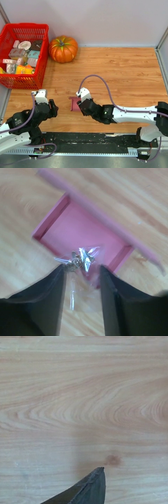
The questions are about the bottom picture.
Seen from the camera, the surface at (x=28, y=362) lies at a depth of 0.284 m.
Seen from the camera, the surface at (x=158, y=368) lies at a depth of 0.284 m.
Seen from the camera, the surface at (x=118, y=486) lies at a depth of 0.264 m.
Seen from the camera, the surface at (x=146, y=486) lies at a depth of 0.264 m.
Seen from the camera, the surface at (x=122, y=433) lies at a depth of 0.273 m.
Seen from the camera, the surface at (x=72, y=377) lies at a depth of 0.282 m.
